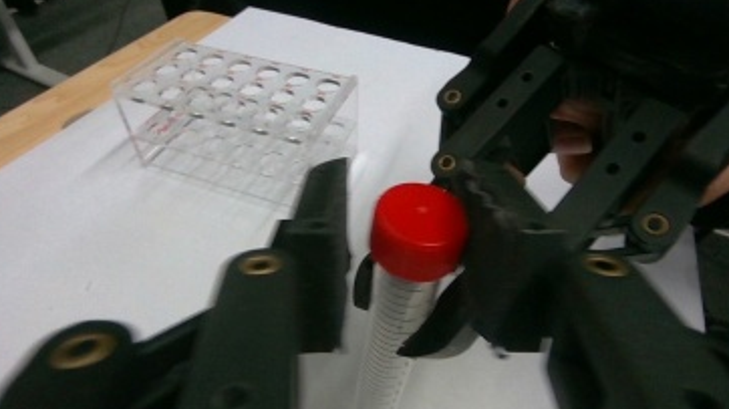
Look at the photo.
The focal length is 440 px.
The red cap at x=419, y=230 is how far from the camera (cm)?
9.2 cm
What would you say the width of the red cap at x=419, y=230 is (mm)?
21 mm
